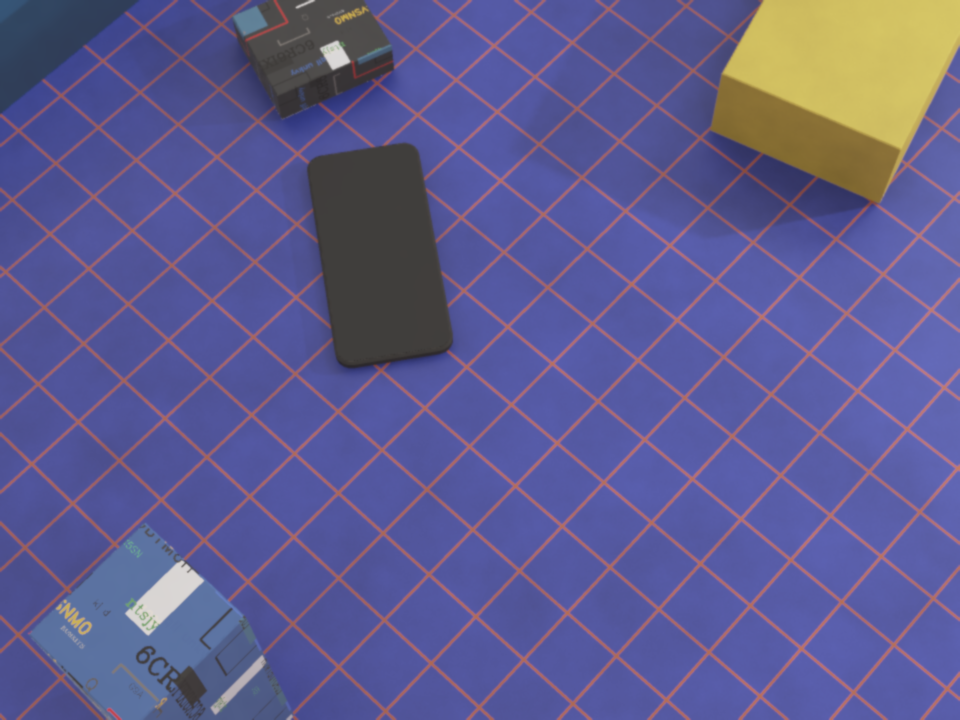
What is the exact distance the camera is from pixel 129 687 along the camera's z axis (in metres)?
0.765

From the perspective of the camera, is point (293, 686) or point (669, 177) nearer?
point (293, 686)

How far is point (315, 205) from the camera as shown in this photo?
1086 millimetres

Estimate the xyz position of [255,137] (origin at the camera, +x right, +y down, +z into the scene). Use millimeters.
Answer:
(-148, -146, 1118)

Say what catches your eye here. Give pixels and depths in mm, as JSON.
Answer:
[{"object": "box", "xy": [312, 49], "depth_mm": 1111}]

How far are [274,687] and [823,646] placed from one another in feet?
1.028

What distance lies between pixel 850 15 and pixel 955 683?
16.40 inches

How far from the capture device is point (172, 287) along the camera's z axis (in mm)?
1072

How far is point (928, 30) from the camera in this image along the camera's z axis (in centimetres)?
106.6

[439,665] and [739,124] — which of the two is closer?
[439,665]

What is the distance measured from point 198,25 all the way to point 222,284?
0.201 metres

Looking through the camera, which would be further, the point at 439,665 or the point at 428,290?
the point at 428,290

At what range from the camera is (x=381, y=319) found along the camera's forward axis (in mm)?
1051

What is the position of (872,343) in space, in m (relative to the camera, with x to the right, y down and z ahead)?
(0.242, -0.010, 1.048)

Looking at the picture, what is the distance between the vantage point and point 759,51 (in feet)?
3.482

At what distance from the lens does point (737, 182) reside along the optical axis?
1098 mm

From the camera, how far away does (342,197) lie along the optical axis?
42.84 inches

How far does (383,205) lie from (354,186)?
2.4cm
